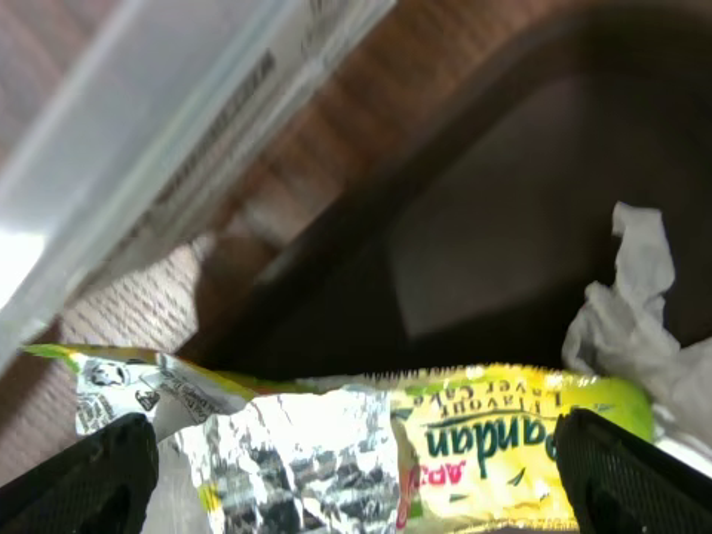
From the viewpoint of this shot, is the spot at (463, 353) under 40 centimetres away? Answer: Yes.
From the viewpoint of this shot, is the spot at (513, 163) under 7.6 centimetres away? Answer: No.
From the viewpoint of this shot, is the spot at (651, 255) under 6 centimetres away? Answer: No.
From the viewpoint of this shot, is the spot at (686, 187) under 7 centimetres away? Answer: No.
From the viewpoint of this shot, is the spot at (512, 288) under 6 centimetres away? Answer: No.
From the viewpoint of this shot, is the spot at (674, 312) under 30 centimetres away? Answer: Yes.
